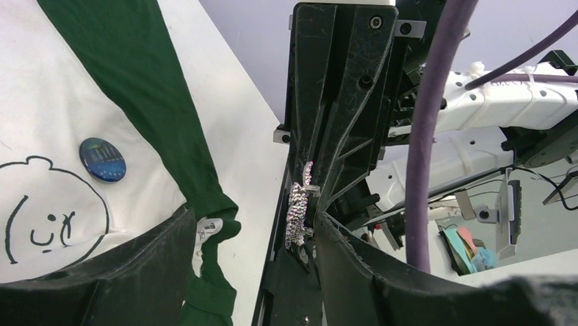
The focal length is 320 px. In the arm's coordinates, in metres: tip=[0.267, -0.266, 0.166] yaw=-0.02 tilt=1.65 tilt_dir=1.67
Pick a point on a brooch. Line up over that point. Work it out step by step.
Brooch: at (298, 213)
Where the gripper would land: (69, 302)
Error right in the image ≈ 0.014 m
Error up in the image ≈ 0.004 m
Image right, in the arm's axes = (cos(yaw), sin(yaw)) = (cos(-0.02), sin(-0.02)) = (1.000, -0.020)
Image up, in the arm's axes = (-sin(yaw), cos(yaw)) = (0.020, 1.000)
Move = error right × image right + error up × image up = 0.014 × (1.000, -0.020) + 0.004 × (0.020, 1.000) = (0.014, 0.004) m
Goal = tip + move = (0.267, -0.266) + (0.014, 0.004) = (0.281, -0.262) m
Length of the move = √(0.014² + 0.004²) = 0.015 m
Lined up already (within 0.02 m)? 0.015 < 0.02, so yes
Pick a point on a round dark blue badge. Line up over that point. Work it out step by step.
Round dark blue badge: at (103, 160)
Where the gripper would land: (69, 302)
Error right in the image ≈ -0.030 m (measured parallel to the ground, though from here the point appears right of the landing spot)
Error up in the image ≈ 0.115 m
Image right, in the arm's axes = (cos(yaw), sin(yaw)) = (cos(-0.02), sin(-0.02)) = (1.000, -0.020)
Image up, in the arm's axes = (-sin(yaw), cos(yaw)) = (0.020, 1.000)
Move = error right × image right + error up × image up = -0.030 × (1.000, -0.020) + 0.115 × (0.020, 1.000) = (-0.028, 0.116) m
Goal = tip + move = (0.267, -0.266) + (-0.028, 0.116) = (0.239, -0.150) m
Length of the move = √((-0.028)² + 0.116²) = 0.119 m
Lined up already (within 0.02 m)? 0.119 ≥ 0.02, so no
